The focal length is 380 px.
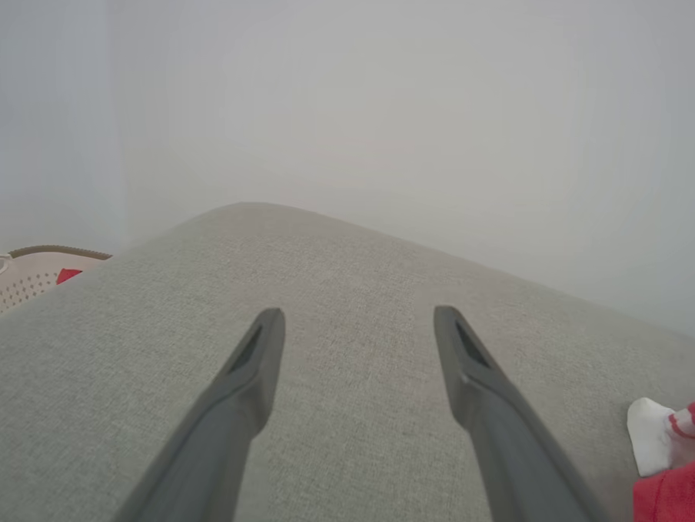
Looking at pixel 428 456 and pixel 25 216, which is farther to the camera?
pixel 25 216

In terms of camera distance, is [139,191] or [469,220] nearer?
[469,220]

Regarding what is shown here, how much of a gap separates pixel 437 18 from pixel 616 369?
51.4 centimetres

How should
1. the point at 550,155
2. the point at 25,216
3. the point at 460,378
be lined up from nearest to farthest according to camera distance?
1. the point at 460,378
2. the point at 550,155
3. the point at 25,216

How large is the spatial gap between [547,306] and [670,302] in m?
0.392

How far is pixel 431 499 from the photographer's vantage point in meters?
0.201

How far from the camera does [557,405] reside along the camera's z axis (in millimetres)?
266

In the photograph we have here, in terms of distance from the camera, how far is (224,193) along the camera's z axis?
0.782 meters

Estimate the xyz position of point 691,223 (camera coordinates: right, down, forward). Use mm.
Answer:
(536, -60, 549)

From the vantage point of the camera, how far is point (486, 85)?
0.561 meters

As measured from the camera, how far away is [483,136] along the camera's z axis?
590mm

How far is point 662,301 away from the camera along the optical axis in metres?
0.607

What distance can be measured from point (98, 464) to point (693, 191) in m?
0.766

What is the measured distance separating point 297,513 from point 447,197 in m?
0.552

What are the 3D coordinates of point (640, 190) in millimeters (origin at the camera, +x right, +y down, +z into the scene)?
(449, -109, 553)

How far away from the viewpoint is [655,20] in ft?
1.543

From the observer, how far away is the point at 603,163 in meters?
0.555

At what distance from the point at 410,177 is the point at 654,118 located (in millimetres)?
362

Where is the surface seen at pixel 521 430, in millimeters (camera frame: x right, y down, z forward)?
(31, 30, 64)

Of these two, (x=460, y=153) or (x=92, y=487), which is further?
(x=460, y=153)

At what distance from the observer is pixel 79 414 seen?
0.219 meters

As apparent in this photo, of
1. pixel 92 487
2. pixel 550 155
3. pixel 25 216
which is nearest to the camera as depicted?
pixel 92 487

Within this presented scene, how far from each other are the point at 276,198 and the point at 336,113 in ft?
0.659
